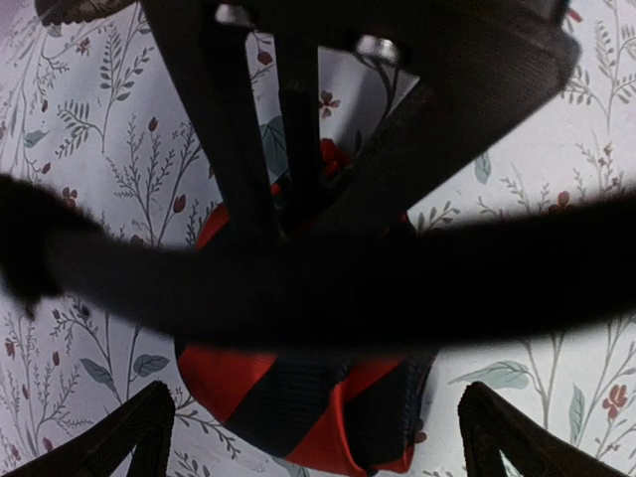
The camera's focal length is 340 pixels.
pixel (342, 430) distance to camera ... 7cm
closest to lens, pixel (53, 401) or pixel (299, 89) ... Pixel (299, 89)
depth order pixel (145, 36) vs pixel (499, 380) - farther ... Pixel (145, 36)
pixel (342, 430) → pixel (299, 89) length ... 9cm
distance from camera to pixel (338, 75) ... 13cm
